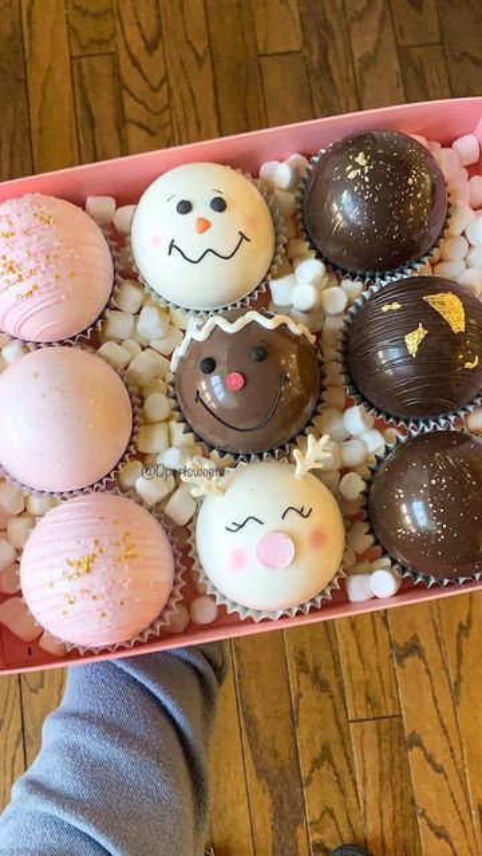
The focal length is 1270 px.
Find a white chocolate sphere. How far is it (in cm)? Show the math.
Position in the image: (269, 537)
Edges: (205, 573), (335, 500)
Span in the image = sqrt((335 - 205)^2 + (573 - 500)^2) = 149 px
Actual span ≈ 6.3 cm
Distance from the camera = focal length * actual span / span in the image = 1270 * 6.3 / 149 = 53.7 cm
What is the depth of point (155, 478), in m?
0.574
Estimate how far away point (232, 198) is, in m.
0.558
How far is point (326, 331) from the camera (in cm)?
58.8
